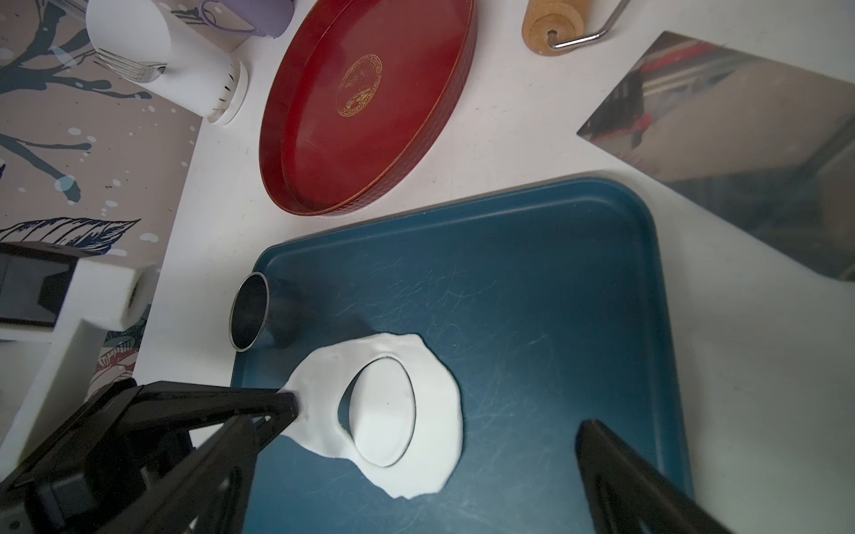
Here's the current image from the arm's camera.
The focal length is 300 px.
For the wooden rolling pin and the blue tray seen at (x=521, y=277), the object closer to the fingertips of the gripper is the blue tray.
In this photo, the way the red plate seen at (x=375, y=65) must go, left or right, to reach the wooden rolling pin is right.
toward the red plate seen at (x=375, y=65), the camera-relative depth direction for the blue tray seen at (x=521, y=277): farther
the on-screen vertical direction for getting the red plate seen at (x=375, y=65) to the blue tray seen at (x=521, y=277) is down
